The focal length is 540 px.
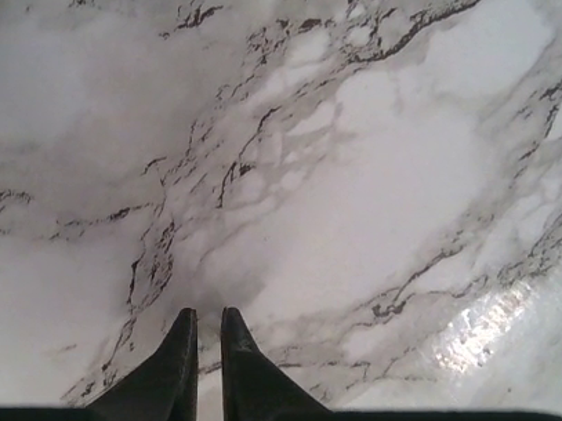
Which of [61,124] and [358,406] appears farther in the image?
[358,406]

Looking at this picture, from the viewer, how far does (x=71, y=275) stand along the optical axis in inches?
5.71

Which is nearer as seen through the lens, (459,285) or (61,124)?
(61,124)

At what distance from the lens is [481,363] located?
164 mm

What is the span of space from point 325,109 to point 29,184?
81 mm

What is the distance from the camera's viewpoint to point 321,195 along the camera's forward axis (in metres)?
0.151

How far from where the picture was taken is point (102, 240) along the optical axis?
0.145 meters

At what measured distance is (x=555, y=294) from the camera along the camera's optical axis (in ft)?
0.537

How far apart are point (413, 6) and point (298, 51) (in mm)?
31

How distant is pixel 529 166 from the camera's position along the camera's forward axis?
0.157m

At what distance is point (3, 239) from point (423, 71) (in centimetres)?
12.2

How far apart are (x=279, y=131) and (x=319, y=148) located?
0.012 meters

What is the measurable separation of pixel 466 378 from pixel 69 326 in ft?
0.386

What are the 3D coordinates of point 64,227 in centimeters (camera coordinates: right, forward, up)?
(-5.9, 14.3, -0.4)

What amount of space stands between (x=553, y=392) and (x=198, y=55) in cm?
14.3

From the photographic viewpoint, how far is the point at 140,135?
5.62 inches

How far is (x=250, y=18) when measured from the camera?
143 millimetres

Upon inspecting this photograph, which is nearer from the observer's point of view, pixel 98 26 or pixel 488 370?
pixel 98 26

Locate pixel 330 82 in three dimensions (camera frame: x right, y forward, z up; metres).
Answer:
(0.013, 0.147, 0.033)

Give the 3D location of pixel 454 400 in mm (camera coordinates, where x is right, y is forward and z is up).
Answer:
(52, 165, -57)

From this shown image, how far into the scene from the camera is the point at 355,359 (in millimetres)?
159
